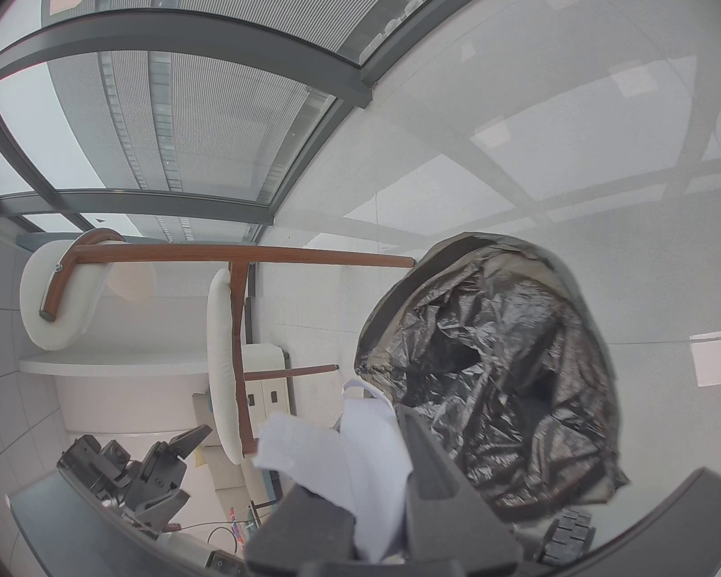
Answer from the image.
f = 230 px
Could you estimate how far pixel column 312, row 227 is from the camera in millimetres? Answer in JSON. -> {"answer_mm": 1160}
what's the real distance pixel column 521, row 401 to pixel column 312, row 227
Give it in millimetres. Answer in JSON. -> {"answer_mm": 1148}
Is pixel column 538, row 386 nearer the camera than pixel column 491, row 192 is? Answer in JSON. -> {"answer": true}
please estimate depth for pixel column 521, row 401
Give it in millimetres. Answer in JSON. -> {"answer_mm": 158}
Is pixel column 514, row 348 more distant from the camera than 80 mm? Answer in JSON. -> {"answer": true}
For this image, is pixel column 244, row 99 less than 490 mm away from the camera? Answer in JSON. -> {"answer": false}
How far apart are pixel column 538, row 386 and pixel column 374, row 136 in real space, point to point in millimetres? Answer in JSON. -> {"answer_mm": 856}
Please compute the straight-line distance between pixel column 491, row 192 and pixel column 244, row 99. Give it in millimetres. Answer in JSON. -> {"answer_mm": 1099}
